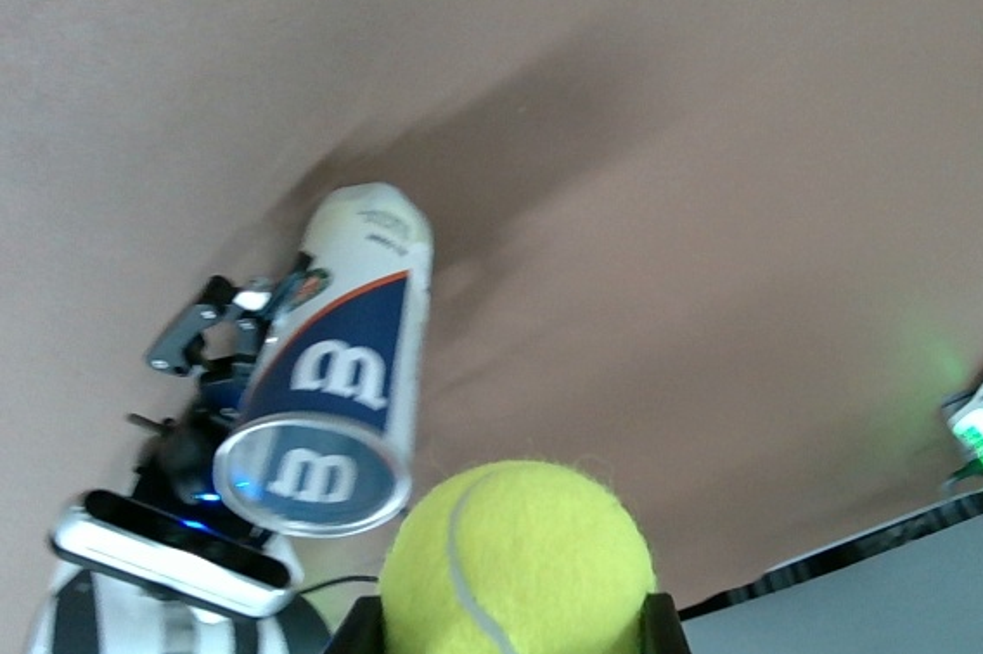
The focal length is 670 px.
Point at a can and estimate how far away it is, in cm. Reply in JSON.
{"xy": [314, 462], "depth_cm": 32.3}
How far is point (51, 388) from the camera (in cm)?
49.4
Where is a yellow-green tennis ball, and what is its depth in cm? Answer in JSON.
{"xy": [516, 575], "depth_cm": 13.3}
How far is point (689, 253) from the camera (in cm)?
46.8
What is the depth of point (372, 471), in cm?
30.9
